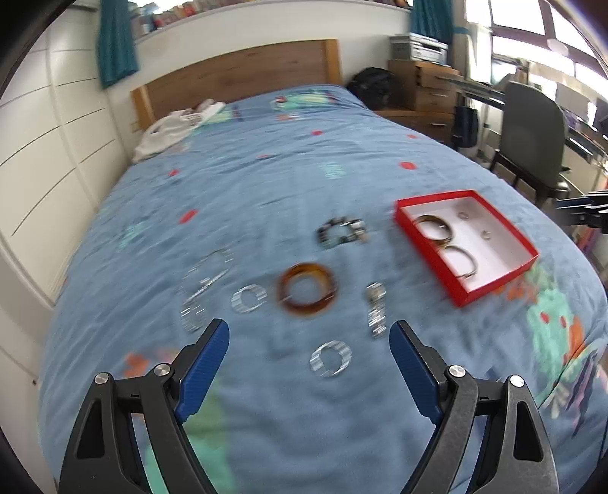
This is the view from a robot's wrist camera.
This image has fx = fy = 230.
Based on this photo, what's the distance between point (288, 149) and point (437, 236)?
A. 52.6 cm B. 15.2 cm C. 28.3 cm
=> A
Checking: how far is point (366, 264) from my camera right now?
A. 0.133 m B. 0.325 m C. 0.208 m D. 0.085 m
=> B
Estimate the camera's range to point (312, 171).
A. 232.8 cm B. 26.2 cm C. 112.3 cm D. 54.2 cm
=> D
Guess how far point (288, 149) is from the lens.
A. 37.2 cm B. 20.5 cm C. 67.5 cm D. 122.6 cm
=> C
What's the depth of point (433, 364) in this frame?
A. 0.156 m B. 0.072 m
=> B
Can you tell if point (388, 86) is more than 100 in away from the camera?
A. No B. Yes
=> A
